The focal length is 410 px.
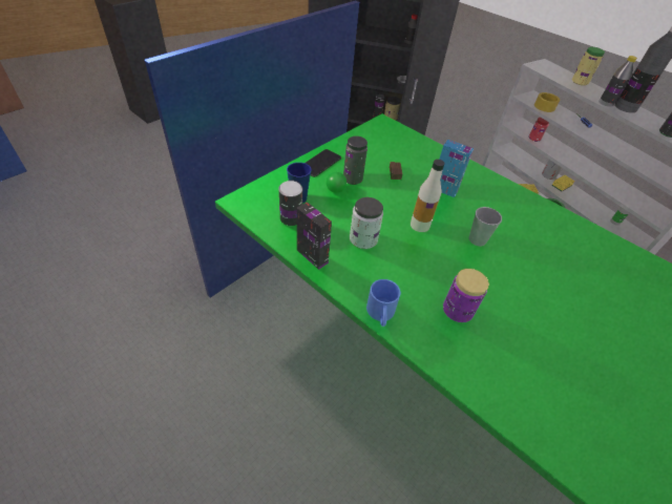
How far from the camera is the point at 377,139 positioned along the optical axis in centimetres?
157.8

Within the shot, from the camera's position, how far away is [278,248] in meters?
1.165

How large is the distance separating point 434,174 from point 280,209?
17.24 inches

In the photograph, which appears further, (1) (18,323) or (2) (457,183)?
(1) (18,323)

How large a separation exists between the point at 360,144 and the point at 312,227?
1.273 ft

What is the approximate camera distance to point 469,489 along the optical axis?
140.5 cm

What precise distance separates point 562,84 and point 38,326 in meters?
2.450

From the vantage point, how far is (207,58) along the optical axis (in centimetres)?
120.5

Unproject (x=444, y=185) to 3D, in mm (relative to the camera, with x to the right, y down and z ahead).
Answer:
(356, -219, 1360)

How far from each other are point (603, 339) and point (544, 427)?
1.039 ft

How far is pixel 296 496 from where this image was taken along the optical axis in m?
1.357

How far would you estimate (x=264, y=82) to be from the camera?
140.8cm

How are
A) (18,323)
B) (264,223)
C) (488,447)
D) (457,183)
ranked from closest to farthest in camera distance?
1. (264,223)
2. (457,183)
3. (488,447)
4. (18,323)

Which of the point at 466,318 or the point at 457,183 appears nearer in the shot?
the point at 466,318

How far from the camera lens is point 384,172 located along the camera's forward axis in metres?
1.438

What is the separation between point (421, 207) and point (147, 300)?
4.251ft

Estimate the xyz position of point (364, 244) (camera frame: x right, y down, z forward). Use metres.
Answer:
(0.081, -0.022, 1.165)

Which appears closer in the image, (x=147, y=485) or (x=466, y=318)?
(x=466, y=318)

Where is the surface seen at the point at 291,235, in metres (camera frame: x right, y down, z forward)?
(-0.129, -0.047, 1.202)

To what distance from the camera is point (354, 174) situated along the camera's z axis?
1343mm

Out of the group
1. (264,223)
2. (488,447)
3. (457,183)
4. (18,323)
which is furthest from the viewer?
(18,323)

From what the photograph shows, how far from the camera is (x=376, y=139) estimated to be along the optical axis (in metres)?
1.578

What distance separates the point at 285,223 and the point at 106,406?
98.5 centimetres
